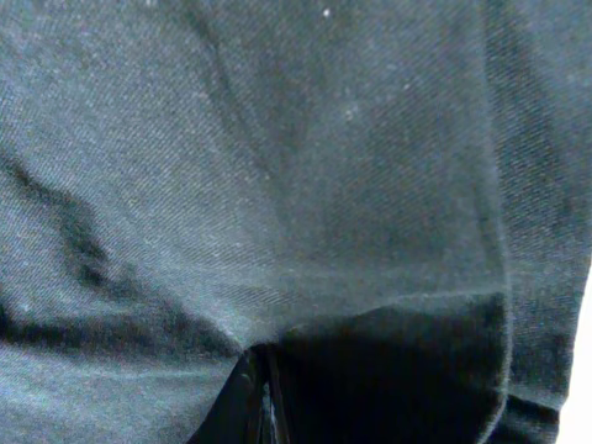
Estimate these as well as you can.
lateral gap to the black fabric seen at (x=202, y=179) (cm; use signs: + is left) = 1.3
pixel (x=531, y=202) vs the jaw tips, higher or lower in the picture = higher
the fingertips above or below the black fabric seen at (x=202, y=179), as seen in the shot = below
